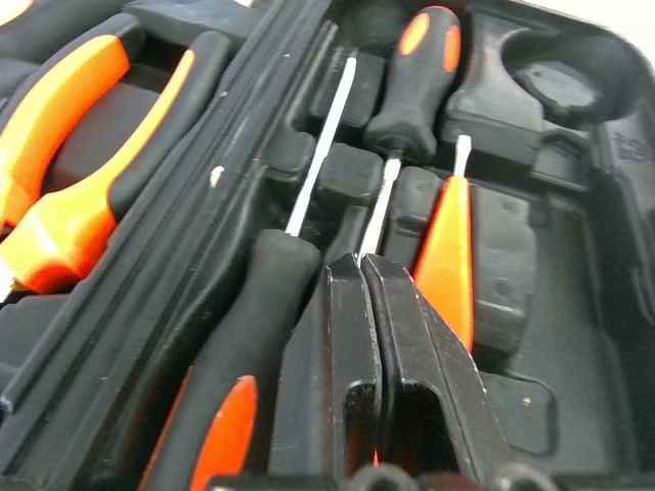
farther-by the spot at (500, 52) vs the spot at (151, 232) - 7.1 cm
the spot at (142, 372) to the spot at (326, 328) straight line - 4.5 cm
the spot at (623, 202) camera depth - 13.0 cm
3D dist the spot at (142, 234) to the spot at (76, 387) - 3.7 cm
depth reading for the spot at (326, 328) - 6.8 cm
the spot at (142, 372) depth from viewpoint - 8.6 cm
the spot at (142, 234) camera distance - 9.8 cm
